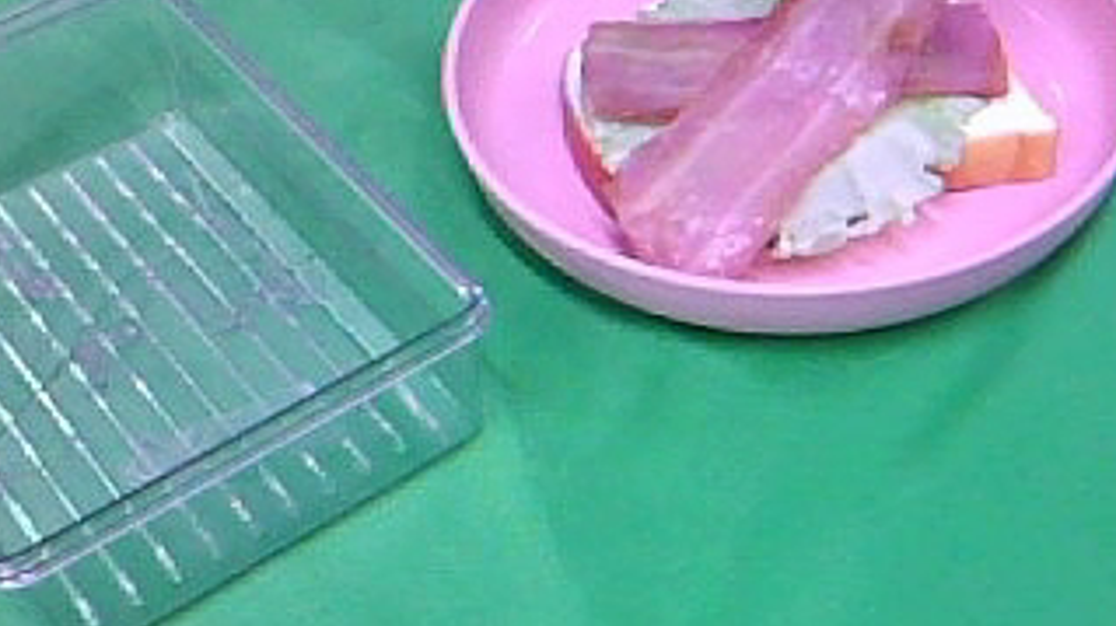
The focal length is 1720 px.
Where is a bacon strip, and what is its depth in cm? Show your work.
Position in the image: (701, 194)
Edges: (751, 44), (851, 137)
Size in pixels = √((851 - 751)² + (137 - 44)²) = 137 px
True size ≈ 4.1 cm
Distance from the camera = focal length × true size / size in pixels = 1720 × 4.1 / 137 = 51.5 cm
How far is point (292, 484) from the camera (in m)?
0.43
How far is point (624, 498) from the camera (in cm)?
45.0
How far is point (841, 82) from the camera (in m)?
0.50
